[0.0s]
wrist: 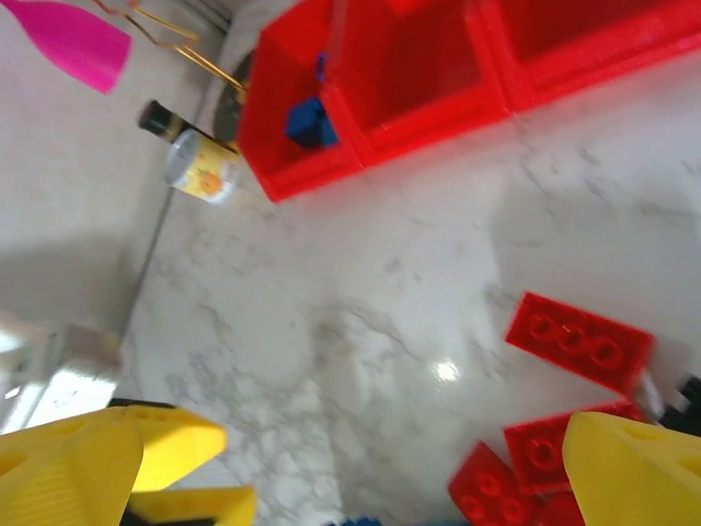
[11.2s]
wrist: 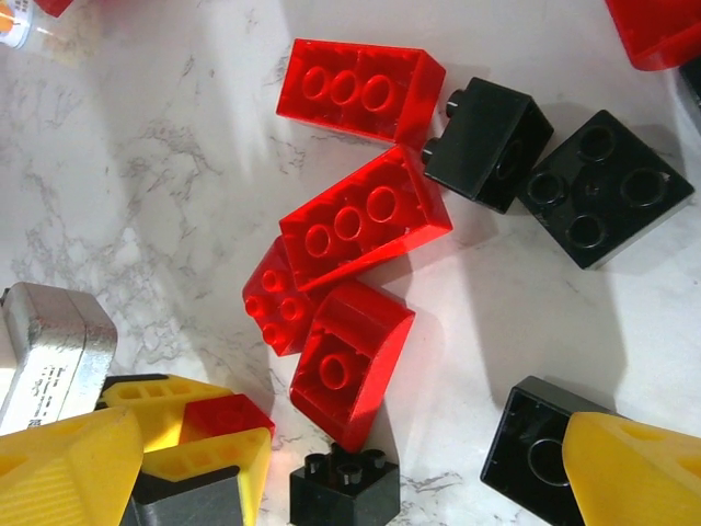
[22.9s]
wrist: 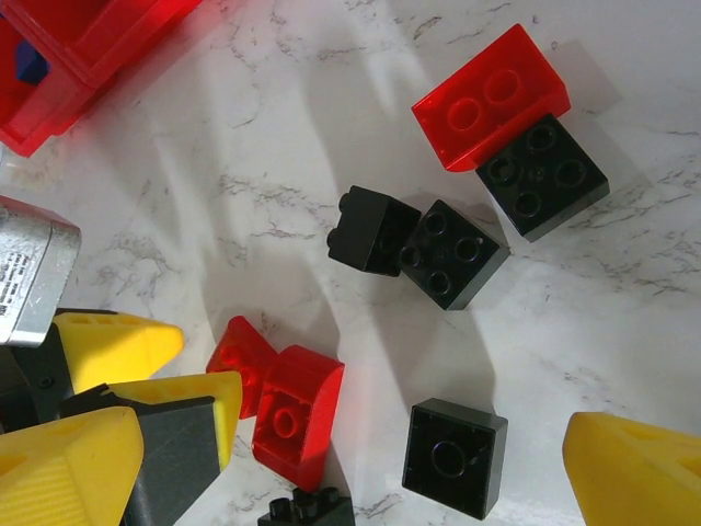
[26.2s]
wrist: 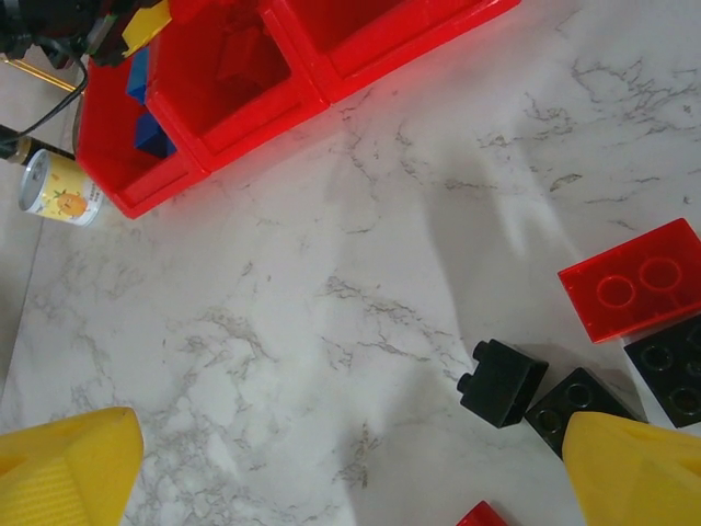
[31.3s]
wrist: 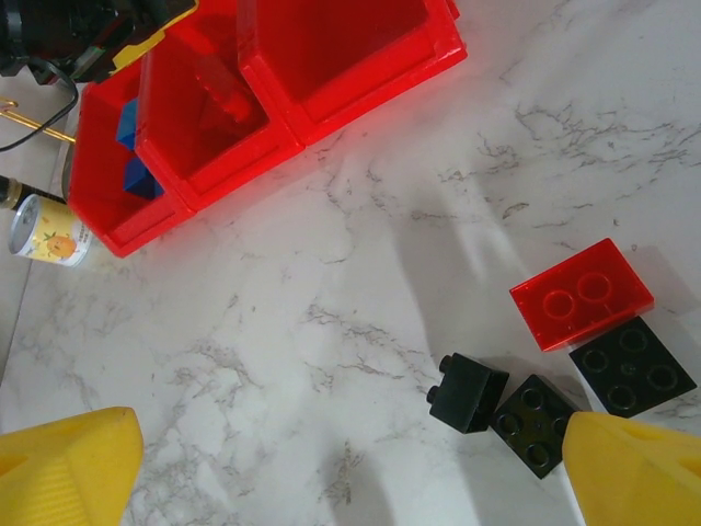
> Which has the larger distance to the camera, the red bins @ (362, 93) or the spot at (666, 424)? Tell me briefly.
Probably the red bins @ (362, 93).
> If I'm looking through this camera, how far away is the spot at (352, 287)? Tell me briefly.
Maybe 0.284 m.
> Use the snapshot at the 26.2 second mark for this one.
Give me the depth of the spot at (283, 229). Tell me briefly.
Roughly 0.318 m from the viewpoint.
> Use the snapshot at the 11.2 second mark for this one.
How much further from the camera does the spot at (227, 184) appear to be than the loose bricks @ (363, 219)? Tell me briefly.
Around 0.081 m deeper.
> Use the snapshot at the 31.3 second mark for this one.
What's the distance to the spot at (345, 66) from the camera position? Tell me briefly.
0.332 m or so.
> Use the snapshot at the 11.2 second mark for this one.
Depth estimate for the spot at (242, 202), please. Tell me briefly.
The camera is 0.231 m from the spot at (242, 202).
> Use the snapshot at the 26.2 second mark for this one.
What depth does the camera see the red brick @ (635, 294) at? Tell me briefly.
It's about 0.164 m away.
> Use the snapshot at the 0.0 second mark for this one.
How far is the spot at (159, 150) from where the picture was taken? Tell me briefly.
0.730 m from the camera.
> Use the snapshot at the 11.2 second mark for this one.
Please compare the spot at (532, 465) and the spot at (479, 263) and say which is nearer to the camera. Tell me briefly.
The spot at (532, 465) is closer to the camera.
